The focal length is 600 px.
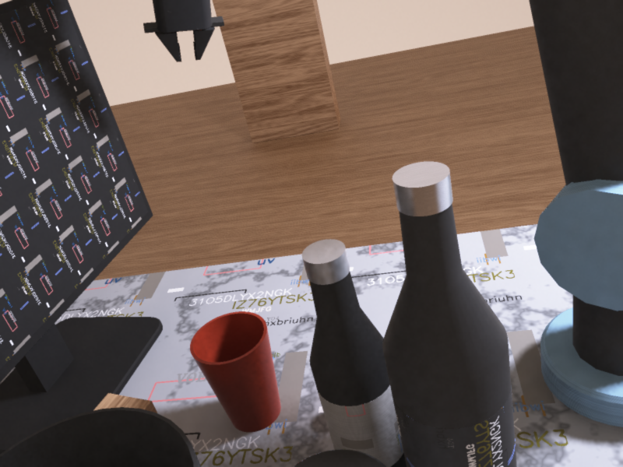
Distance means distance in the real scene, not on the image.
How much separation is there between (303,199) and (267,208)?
0.565 feet

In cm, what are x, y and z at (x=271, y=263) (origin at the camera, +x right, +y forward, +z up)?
(-5.7, 85.2, -4.2)

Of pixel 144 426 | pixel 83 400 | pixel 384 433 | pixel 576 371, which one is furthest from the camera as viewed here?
pixel 83 400

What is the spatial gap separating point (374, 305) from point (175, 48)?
38.5 cm

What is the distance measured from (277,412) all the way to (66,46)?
1.669 feet

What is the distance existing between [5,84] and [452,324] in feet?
1.823

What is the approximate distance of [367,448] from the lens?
460 mm

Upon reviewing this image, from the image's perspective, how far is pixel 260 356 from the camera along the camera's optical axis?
1.799 feet

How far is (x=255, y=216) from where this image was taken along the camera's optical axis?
9.055 ft

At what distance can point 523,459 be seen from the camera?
0.500 meters

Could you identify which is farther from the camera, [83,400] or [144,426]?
[83,400]

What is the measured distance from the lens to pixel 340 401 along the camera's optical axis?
0.437 meters

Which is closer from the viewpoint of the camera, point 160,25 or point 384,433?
point 384,433

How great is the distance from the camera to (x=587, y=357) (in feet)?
1.724

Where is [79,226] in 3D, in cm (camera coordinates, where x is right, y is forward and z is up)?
(-28.8, 74.6, 0.8)

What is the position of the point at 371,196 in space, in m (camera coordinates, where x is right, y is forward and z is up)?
(0.266, 2.685, 0.165)

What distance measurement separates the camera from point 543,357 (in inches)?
21.69

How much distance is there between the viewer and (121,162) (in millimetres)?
831

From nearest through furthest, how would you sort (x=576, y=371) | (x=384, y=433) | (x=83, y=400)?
(x=384, y=433), (x=576, y=371), (x=83, y=400)

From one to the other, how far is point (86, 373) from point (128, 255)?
2.065 m

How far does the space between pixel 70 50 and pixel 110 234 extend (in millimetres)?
237

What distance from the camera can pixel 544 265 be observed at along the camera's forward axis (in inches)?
18.87

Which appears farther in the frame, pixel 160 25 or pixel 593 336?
pixel 160 25
